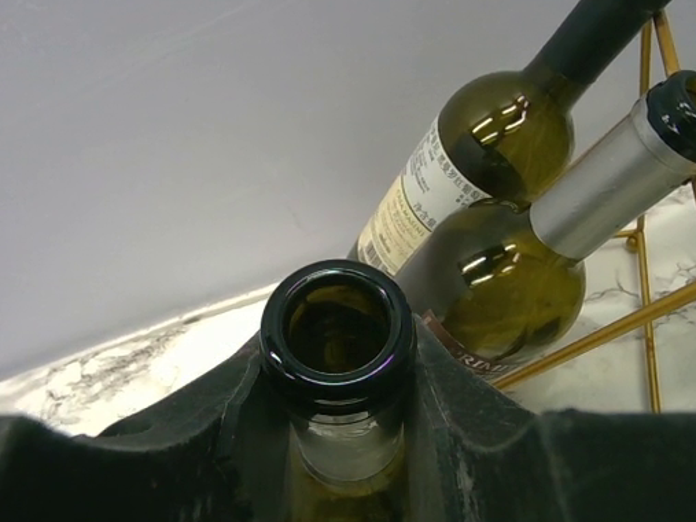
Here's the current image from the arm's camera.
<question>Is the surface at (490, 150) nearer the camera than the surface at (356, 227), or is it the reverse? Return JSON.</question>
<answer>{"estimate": "surface at (490, 150)"}</answer>
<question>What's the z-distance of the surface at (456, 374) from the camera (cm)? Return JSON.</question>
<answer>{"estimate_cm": 9.8}</answer>
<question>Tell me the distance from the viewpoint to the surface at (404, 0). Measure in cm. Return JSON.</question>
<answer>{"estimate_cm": 33.0}</answer>
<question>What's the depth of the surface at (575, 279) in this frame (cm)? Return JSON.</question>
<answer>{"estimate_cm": 21.3}</answer>
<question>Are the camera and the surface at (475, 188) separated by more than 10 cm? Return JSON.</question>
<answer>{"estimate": true}</answer>
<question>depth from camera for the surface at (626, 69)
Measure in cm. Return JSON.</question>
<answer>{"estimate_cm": 36.9}</answer>
